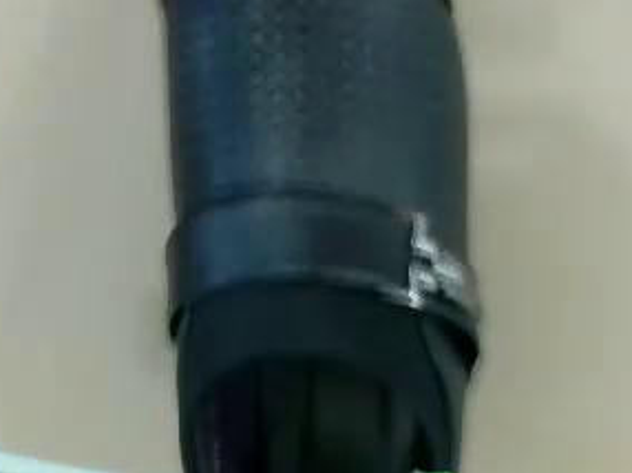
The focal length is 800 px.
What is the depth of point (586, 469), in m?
0.273
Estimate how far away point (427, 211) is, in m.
0.198
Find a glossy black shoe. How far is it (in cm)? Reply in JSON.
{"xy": [319, 266], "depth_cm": 18.1}
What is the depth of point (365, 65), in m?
0.199
